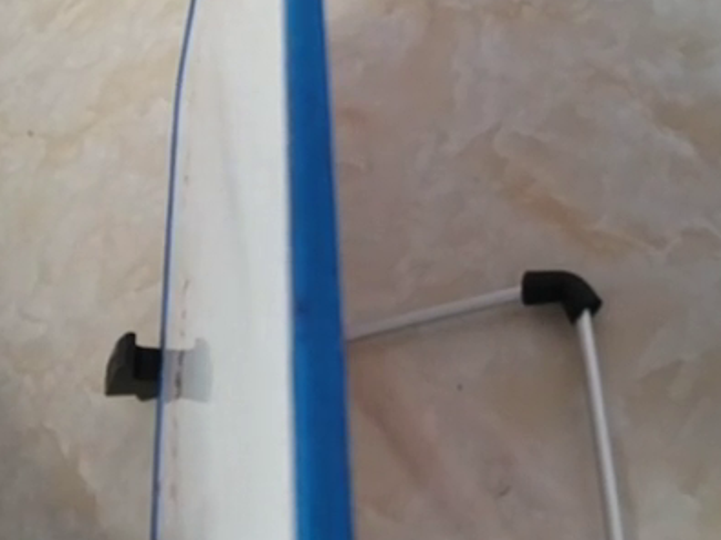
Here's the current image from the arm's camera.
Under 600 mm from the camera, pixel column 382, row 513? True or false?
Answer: True
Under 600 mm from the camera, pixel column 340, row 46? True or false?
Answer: True
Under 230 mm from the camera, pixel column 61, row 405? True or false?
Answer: False
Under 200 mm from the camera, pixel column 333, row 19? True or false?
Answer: False
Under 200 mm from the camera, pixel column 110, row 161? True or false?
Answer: False
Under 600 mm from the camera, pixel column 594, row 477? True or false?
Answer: True
